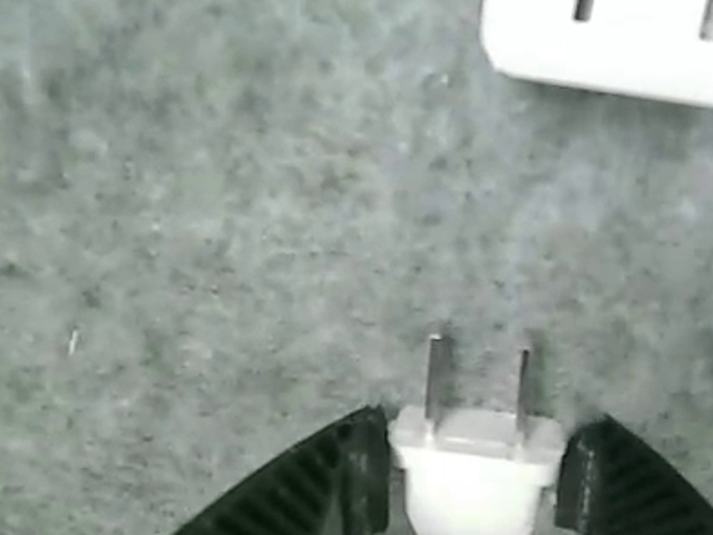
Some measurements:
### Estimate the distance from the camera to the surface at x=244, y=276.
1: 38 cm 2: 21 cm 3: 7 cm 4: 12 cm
4

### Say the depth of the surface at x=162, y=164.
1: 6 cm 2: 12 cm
2

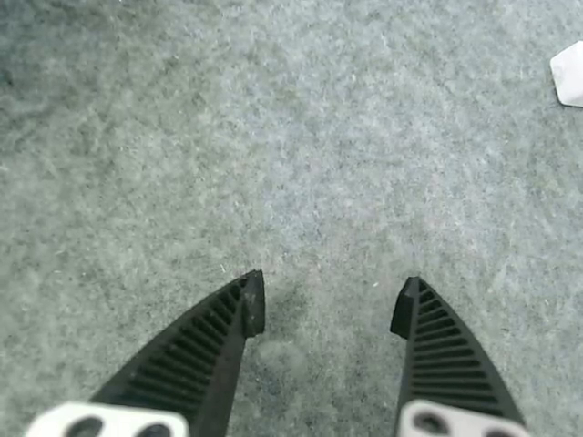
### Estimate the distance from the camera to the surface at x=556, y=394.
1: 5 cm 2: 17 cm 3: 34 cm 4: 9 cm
2

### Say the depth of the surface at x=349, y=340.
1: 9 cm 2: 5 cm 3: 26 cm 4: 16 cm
4

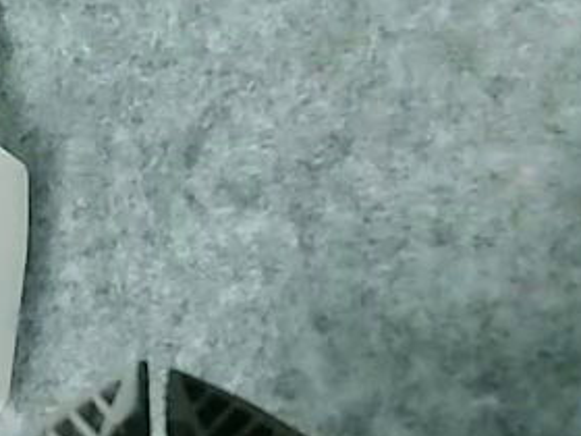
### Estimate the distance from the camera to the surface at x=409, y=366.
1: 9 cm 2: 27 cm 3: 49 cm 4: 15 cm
4

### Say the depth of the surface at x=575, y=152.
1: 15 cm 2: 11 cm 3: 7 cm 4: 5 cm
1

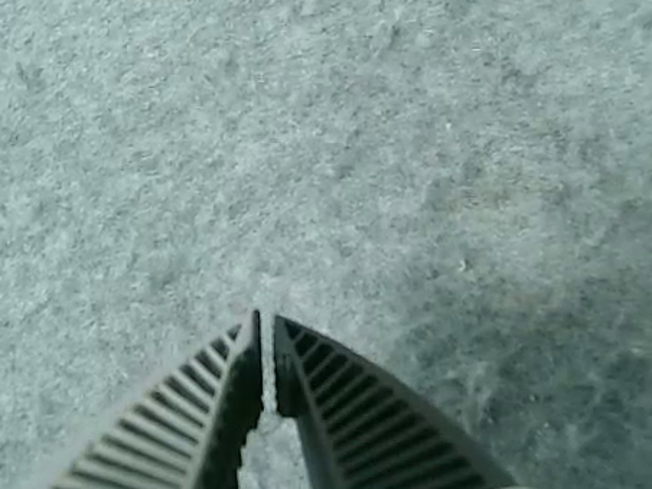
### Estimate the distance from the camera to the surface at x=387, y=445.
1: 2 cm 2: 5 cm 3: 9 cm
3

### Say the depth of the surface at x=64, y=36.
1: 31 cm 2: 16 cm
1

